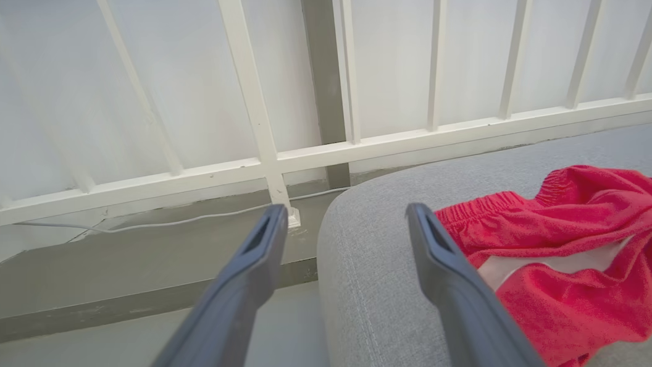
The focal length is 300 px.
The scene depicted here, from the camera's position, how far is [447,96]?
896 millimetres

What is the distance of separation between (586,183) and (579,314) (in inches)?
3.58

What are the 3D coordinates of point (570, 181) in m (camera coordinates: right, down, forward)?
(0.170, -0.002, 0.200)

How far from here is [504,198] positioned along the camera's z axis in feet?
0.66

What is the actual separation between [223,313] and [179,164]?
2.220 ft

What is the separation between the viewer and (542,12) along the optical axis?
770 millimetres

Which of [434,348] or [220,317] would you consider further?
[434,348]

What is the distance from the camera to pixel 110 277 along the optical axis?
68.9 centimetres

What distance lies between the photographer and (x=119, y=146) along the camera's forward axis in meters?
0.87

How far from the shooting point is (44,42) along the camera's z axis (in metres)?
0.71

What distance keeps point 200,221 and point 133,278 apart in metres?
0.21

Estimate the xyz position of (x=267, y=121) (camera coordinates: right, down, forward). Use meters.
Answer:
(-0.122, -0.129, 0.637)

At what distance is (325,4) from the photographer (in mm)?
709

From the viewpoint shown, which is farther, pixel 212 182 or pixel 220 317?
pixel 212 182

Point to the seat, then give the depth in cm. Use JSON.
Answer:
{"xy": [374, 313], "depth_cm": 25.0}

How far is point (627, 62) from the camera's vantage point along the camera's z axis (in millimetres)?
835

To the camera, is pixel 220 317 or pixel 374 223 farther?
pixel 374 223

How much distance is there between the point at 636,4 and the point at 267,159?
1.08 metres
